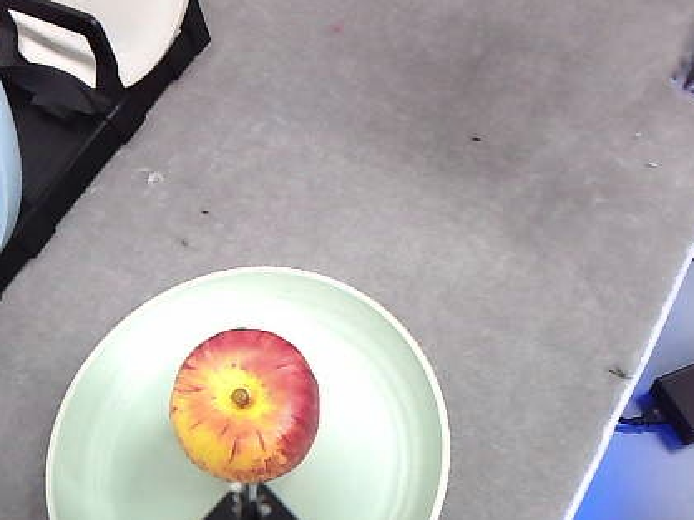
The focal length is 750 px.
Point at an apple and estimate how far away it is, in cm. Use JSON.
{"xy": [246, 389], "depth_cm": 33.3}
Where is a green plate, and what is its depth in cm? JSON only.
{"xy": [125, 490], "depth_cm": 39.5}
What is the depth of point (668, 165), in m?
0.415
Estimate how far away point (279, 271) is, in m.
0.412
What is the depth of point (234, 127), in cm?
49.7
